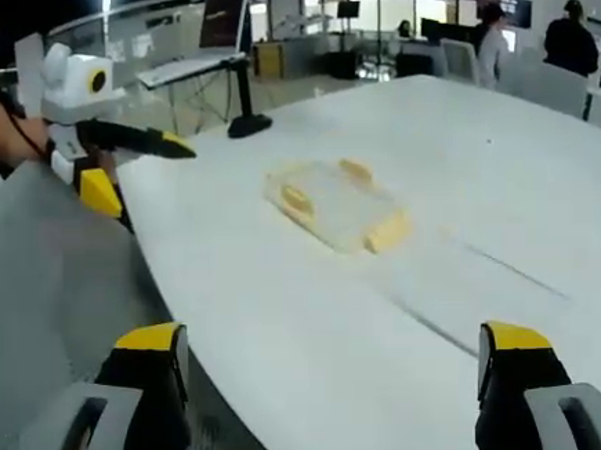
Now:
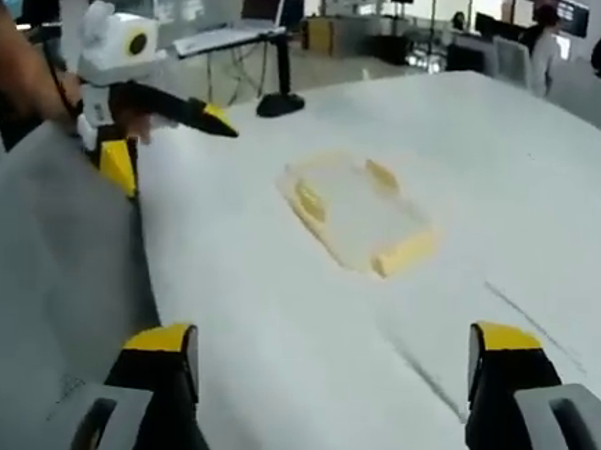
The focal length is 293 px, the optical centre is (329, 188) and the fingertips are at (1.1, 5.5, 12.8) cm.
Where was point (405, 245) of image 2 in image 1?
[389, 225]
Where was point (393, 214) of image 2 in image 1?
[373, 201]
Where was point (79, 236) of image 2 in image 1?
[74, 259]
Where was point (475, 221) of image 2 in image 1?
[447, 199]
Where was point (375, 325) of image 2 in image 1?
[376, 292]
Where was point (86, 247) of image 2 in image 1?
[82, 267]
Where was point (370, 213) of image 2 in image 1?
[352, 204]
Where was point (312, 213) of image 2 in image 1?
[301, 209]
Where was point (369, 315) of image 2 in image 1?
[369, 285]
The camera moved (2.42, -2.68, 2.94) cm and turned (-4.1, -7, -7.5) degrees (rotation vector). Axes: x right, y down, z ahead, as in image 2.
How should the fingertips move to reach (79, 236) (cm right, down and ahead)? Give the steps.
Same point in image 1: (74, 259)
Lens distortion: too large to triangulate
Depth by eye ≈ 20.0 cm
Right of the camera ≈ -23.7 cm
Down from the camera ≈ 4.6 cm
Offset = (right, down, depth) - fingertips = (-23.7, 4.6, 20.0) - (1.1, 5.5, 12.8) = (-24.8, -0.9, 7.2) cm
Would the fingertips close on that exact spot? no
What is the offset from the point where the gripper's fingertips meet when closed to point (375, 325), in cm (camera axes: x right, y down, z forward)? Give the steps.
Same point in image 1: (376, 292)
Lens distortion: too large to triangulate
Depth by eye ≈ 20.7 cm
Right of the camera ≈ 3.6 cm
Down from the camera ≈ 10.6 cm
Offset = (right, down, depth) - fingertips = (3.6, 10.6, 20.7) - (1.1, 5.5, 12.8) = (2.5, 5.1, 7.9) cm
Would the fingertips close on that exact spot? no
